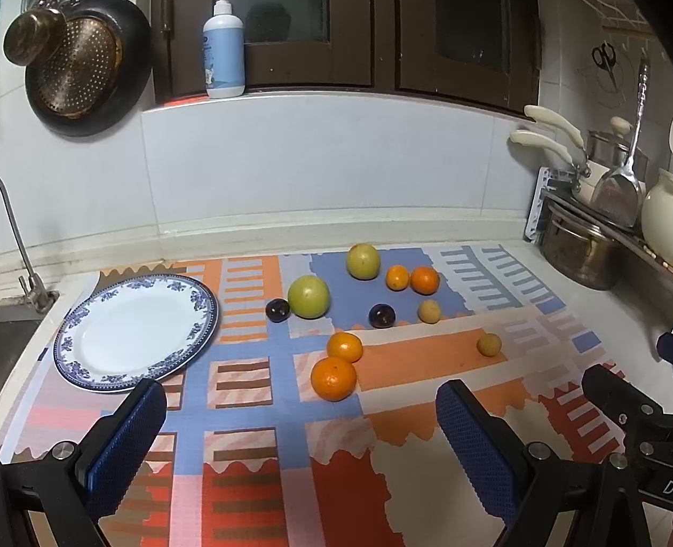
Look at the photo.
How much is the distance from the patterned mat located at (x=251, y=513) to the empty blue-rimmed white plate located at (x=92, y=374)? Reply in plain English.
The actual distance between the patterned mat located at (x=251, y=513) and the empty blue-rimmed white plate located at (x=92, y=374) is close to 221 millimetres.

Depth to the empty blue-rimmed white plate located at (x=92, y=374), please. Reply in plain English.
The empty blue-rimmed white plate located at (x=92, y=374) appears at a camera distance of 260 millimetres.

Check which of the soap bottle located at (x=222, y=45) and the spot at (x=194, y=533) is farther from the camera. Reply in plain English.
Of the two, the soap bottle located at (x=222, y=45) and the spot at (x=194, y=533), the farther is the soap bottle located at (x=222, y=45).

